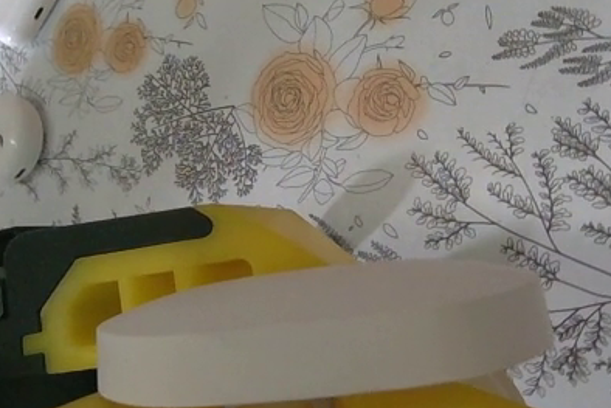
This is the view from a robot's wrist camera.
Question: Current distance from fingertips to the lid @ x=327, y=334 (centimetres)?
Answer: 3

